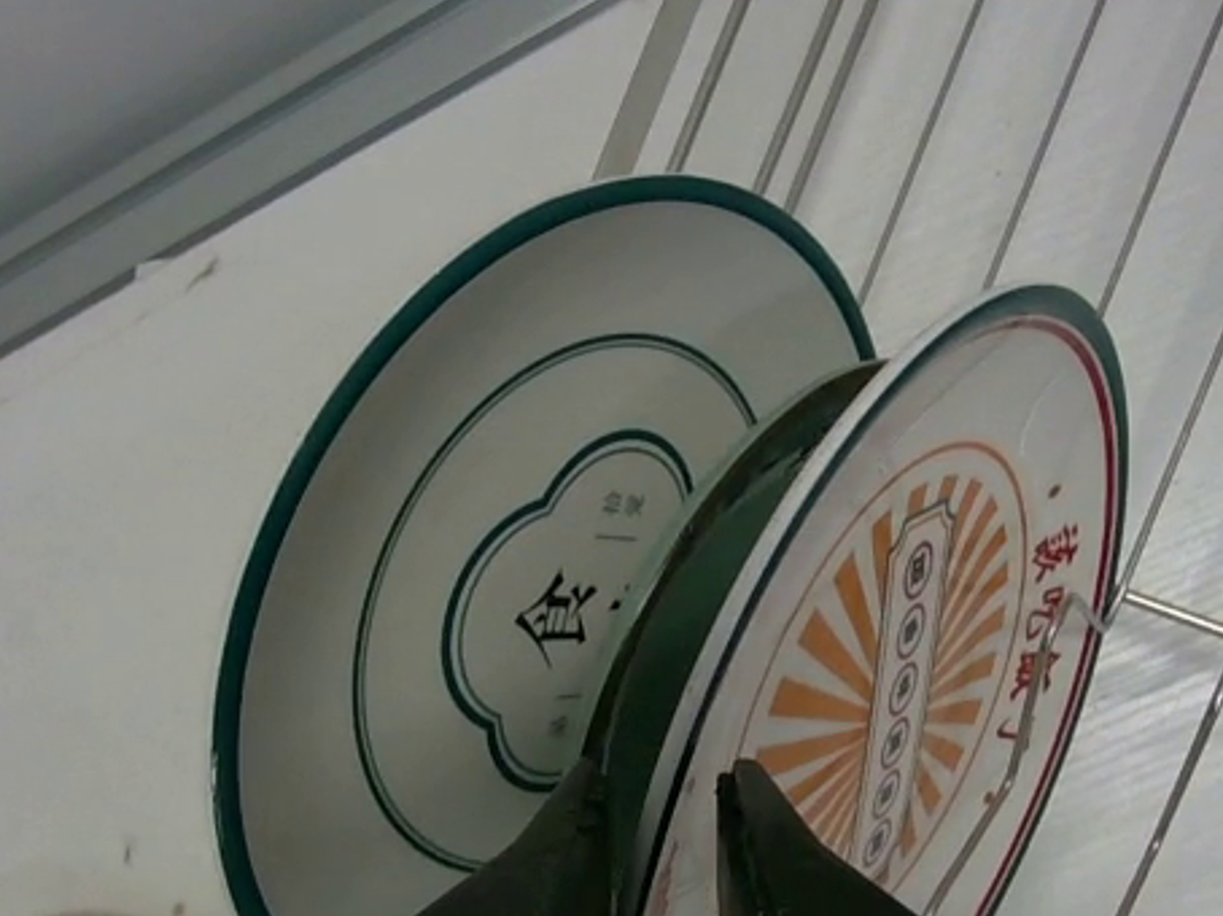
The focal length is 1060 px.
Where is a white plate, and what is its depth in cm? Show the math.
Position in the image: (475, 499)
Edges: (230, 880), (736, 189)
Apparent span = √((736 - 230)² + (880 - 189)²) = 856 px
Actual span ≈ 13.7 cm
Distance from the camera = focal length · actual span / apparent span = 1060 · 13.7 / 856 = 17.0 cm
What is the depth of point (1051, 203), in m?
0.29
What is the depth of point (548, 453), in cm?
18.5
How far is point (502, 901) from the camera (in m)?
0.09
